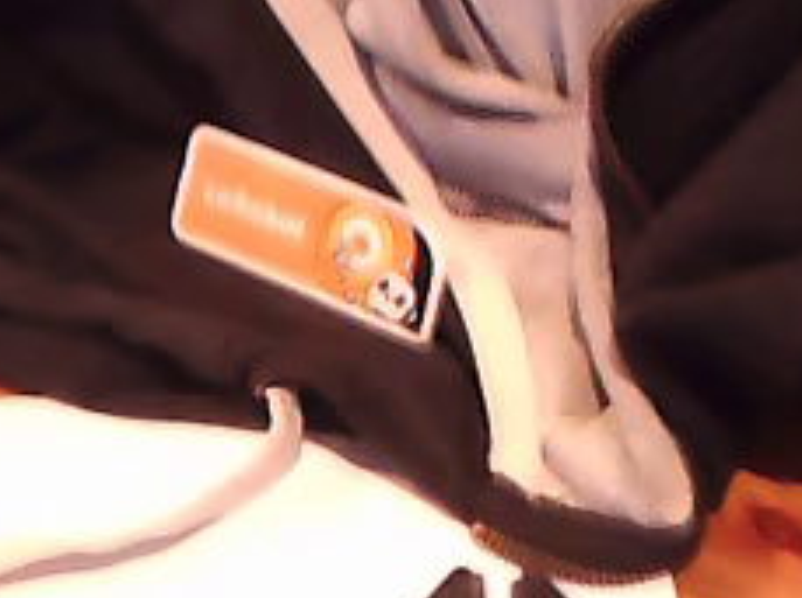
(1) How broad is the orange tag at x=302, y=229?
Solution: 37 mm
